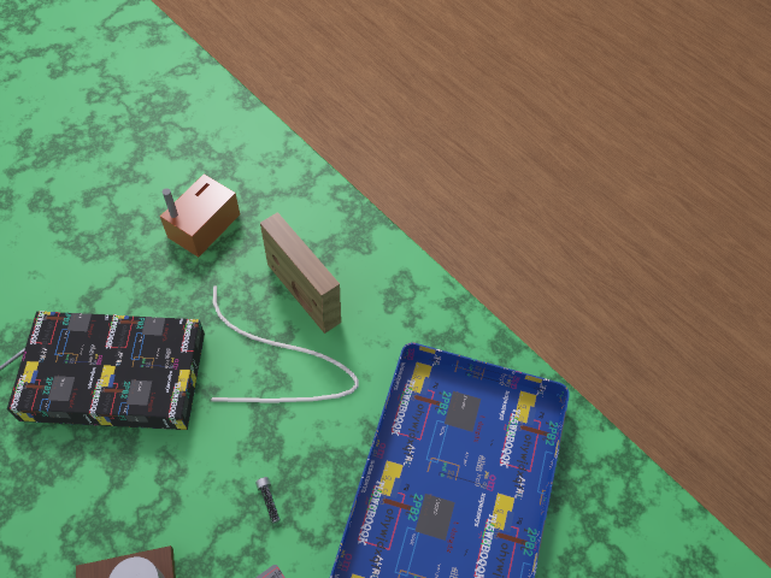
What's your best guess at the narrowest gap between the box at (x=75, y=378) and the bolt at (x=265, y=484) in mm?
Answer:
Roughly 82 mm.
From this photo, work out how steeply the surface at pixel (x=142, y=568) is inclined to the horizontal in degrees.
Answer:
Roughly 0°.
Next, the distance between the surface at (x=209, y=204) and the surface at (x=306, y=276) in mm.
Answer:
Roughly 154 mm.
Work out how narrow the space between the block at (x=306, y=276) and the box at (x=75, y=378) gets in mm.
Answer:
Roughly 92 mm.
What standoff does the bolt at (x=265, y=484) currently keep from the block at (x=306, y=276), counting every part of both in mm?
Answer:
Roughly 152 mm.
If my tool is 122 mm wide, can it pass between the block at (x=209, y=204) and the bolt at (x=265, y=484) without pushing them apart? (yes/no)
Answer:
Yes.
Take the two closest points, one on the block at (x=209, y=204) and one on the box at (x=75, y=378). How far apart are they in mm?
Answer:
Roughly 87 mm.
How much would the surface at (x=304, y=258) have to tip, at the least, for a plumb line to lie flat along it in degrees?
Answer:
Roughly 90°.
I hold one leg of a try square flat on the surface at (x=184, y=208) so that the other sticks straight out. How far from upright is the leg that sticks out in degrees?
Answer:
Roughly 0°.
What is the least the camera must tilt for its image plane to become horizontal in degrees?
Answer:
Roughly 31°.
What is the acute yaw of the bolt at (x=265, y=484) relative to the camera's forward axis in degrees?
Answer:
Roughly 25°.
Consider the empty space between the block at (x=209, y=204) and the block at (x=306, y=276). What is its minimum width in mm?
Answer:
Roughly 63 mm.
